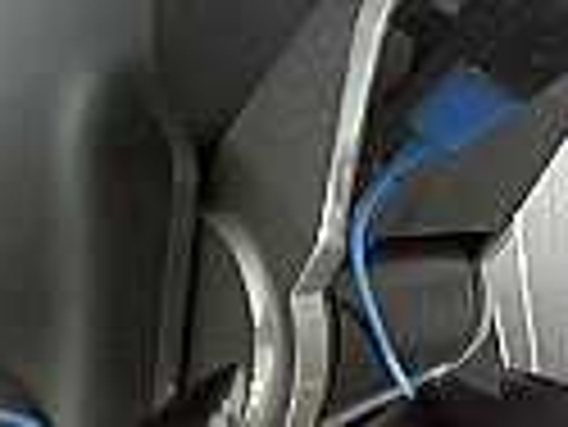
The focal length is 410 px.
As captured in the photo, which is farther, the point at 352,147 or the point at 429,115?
the point at 352,147

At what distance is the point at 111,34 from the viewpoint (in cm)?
18.8

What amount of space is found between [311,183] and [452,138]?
0.175 feet

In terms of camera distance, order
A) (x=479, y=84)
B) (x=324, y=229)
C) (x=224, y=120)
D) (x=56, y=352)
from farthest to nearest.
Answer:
(x=224, y=120) → (x=56, y=352) → (x=324, y=229) → (x=479, y=84)

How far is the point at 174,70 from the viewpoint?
0.789 ft

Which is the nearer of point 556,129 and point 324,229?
point 324,229

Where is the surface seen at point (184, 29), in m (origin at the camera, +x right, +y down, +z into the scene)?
(-0.060, -0.110, 0.246)

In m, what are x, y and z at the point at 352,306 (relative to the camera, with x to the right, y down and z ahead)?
(0.026, 0.036, 0.156)

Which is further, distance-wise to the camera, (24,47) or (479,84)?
(24,47)

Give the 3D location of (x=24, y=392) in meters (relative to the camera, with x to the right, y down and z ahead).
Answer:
(-0.108, 0.075, 0.169)

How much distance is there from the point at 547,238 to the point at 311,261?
1.133 metres

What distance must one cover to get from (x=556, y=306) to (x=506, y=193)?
4.068 ft

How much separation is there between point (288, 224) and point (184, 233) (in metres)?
0.047

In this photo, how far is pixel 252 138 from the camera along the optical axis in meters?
0.165

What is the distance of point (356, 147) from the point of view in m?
0.140

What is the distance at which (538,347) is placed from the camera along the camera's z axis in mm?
1355

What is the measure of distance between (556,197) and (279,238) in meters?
1.035

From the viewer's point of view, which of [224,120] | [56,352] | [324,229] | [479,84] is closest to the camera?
[479,84]

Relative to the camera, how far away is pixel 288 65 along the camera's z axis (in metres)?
0.161

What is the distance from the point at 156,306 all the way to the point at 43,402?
0.213 feet

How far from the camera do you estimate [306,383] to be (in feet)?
0.472

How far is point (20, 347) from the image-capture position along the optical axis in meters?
0.168

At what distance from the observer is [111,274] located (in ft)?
0.582
